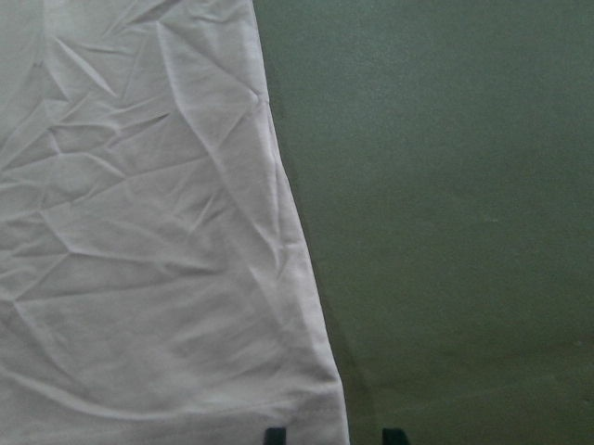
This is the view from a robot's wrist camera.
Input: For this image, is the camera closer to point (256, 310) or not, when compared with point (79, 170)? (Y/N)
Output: Y
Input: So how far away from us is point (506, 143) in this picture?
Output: Roughly 181 mm.
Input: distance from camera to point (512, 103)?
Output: Around 186 mm.
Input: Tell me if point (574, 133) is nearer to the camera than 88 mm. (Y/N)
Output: N
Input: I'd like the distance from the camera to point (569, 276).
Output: It's roughly 163 mm from the lens.
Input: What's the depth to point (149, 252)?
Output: About 187 mm from the camera.
